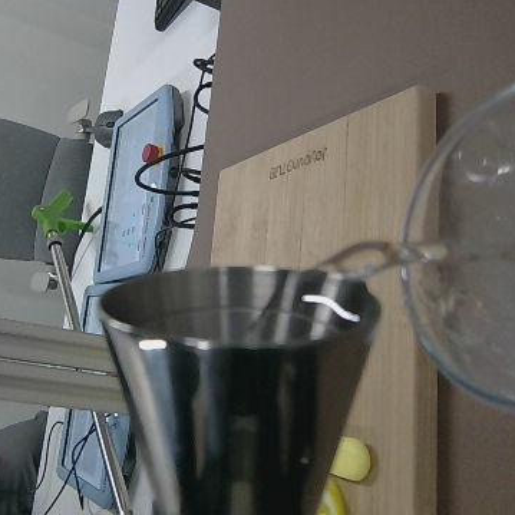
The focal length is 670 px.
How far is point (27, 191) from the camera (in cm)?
212.4
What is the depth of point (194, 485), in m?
0.17
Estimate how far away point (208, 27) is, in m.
1.00
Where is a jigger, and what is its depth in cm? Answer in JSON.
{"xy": [238, 357], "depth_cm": 15.9}
